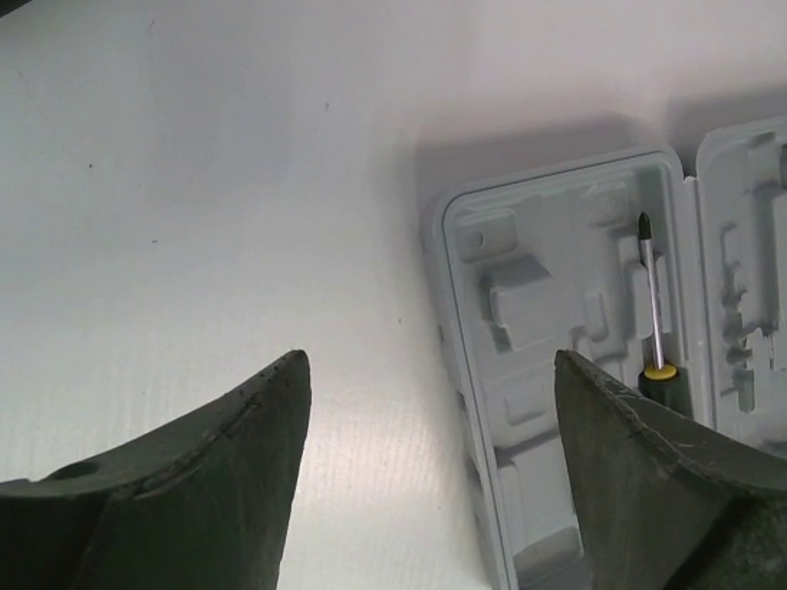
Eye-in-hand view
- If this photo were rotated 180 degrees, would the screwdriver @ [659, 385] end up left of centre?
= yes
- If this photo were flipped horizontally, which side would the screwdriver @ [659, 385] be on, left or right?
= left
